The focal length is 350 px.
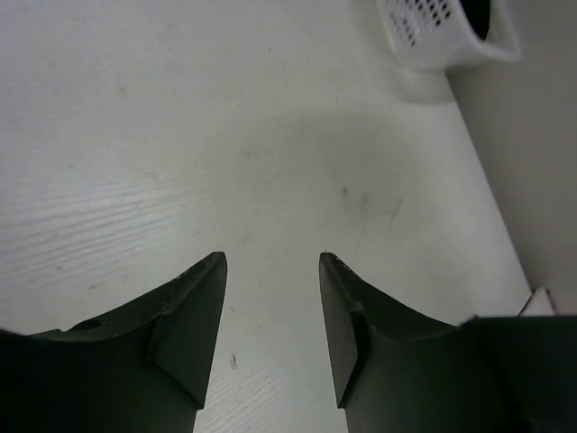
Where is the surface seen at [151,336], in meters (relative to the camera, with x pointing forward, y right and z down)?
(0.070, -0.026, 0.023)

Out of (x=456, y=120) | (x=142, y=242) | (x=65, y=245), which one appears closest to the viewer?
(x=65, y=245)

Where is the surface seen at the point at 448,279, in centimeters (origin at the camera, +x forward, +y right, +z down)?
(42.3, 20.2, 7.0)

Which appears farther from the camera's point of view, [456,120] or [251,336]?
[456,120]

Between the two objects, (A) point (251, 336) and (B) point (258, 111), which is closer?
(A) point (251, 336)

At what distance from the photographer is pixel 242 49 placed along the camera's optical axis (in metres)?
0.308

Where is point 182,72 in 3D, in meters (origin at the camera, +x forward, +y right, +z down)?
(0.265, -0.075, -0.113)

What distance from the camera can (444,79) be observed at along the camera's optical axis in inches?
21.99

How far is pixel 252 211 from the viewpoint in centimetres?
27.3

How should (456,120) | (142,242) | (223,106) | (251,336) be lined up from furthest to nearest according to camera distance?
(456,120) > (223,106) > (251,336) > (142,242)

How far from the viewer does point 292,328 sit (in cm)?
27.0

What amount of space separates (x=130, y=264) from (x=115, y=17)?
17.3 cm

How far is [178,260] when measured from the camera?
0.229 meters

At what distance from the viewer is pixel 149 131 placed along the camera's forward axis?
23.8 centimetres

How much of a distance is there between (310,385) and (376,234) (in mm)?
163

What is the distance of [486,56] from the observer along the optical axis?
0.512 meters

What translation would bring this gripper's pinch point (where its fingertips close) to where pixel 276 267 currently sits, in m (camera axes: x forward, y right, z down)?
(0.125, 0.001, 0.019)

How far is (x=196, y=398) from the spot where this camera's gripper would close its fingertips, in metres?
0.062

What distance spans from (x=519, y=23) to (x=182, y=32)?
0.563 m

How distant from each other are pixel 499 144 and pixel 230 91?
1.770ft

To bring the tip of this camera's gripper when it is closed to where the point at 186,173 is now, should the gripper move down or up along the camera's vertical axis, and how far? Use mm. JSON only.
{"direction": "up", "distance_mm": 50}

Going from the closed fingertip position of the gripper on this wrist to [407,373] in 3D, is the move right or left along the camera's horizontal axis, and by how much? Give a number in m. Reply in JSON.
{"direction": "right", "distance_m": 0.023}

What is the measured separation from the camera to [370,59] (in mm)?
436

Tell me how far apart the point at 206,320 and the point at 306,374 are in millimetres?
178

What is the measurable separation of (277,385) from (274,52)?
28.9 cm

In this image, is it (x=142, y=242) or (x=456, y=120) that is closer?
(x=142, y=242)

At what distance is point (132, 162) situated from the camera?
0.226m
